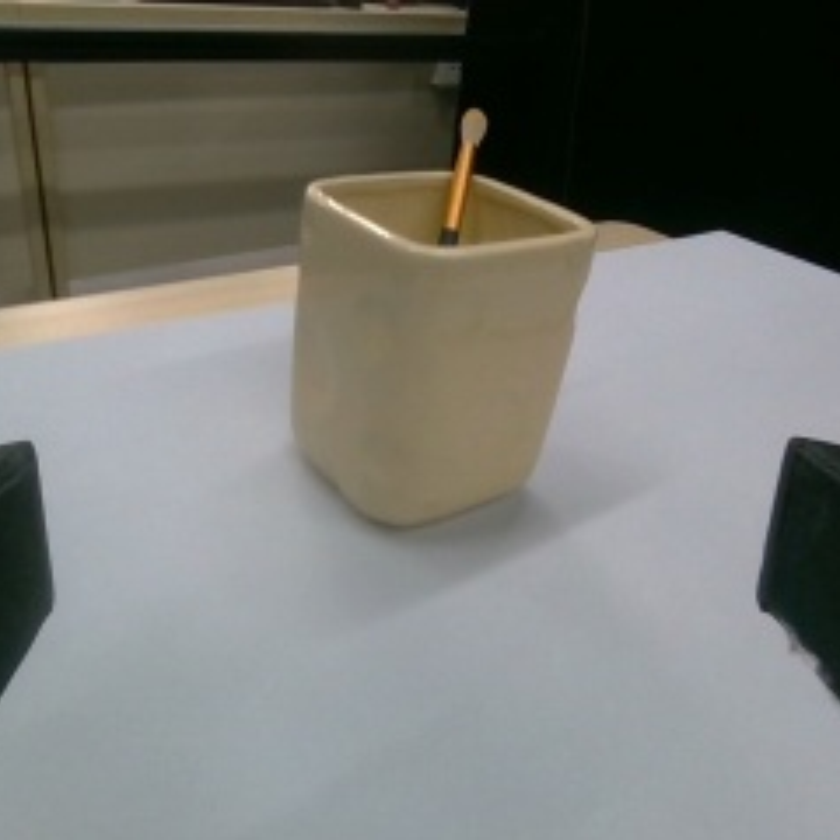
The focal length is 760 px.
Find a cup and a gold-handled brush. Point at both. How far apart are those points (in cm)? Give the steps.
Cup: pixel (432, 323), depth: about 22.9 cm
Gold-handled brush: pixel (470, 124), depth: about 29.4 cm
Difference across the image: about 8.9 cm
Depth difference = 29.4 - 22.9 = 6.5 cm
Straight-line distance = sqrt(difference across the image^2 + depth difference^2) = sqrt(8.9^2 + 6.5^2) = 11.0 cm
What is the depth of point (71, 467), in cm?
30.0
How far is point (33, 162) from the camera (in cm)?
131.9
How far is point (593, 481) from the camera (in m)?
0.32
